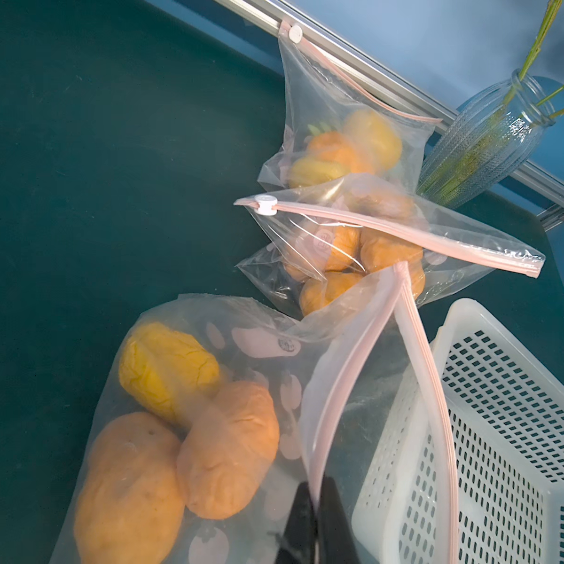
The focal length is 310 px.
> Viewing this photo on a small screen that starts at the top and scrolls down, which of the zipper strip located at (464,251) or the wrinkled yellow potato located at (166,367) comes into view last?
The wrinkled yellow potato.
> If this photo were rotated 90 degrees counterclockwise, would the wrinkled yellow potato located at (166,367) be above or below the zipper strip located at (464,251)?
Below.
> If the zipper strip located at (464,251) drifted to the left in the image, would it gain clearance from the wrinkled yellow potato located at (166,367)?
No.
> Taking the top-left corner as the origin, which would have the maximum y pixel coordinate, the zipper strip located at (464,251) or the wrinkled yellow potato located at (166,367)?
The wrinkled yellow potato.
